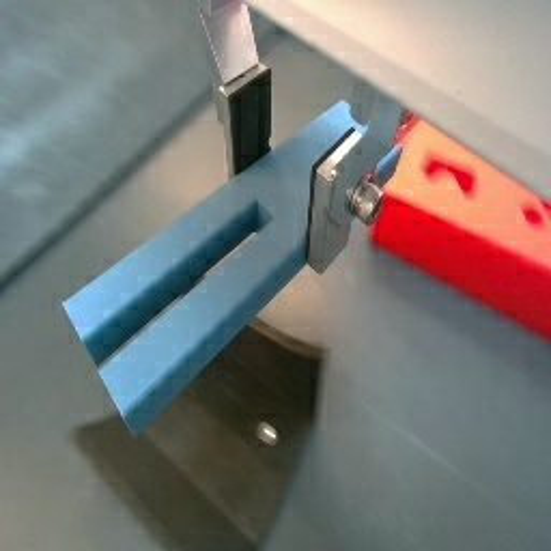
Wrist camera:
Which would the camera see as farther away: the spot at pixel (397, 179) or the spot at pixel (233, 453)? Use a full sentence.
Answer:
Of the pair the spot at pixel (397, 179) and the spot at pixel (233, 453), the one farther out is the spot at pixel (397, 179).
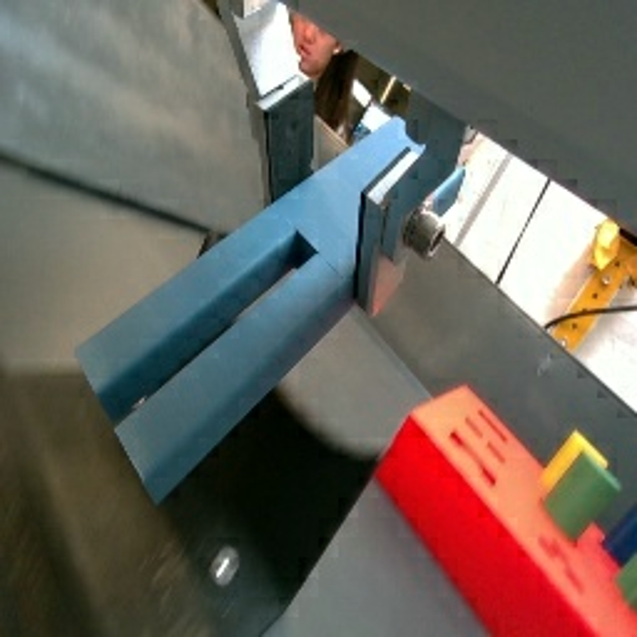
Which would the camera see as farther away: the spot at pixel (70, 337) or the spot at pixel (247, 543)? Use a full sentence.
Answer:
Of the pair the spot at pixel (70, 337) and the spot at pixel (247, 543), the one farther out is the spot at pixel (70, 337).
